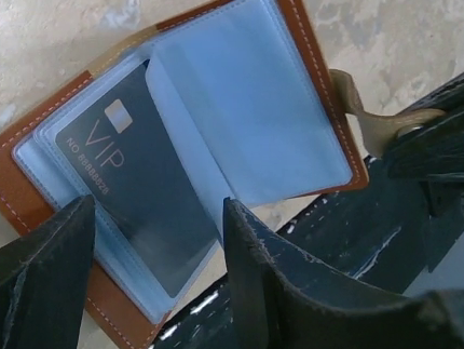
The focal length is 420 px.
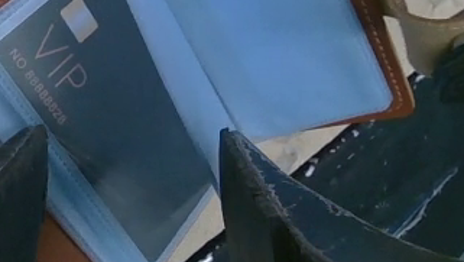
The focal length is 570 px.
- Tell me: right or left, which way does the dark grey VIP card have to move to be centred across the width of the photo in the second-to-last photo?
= right
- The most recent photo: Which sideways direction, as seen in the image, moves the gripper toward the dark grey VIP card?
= left
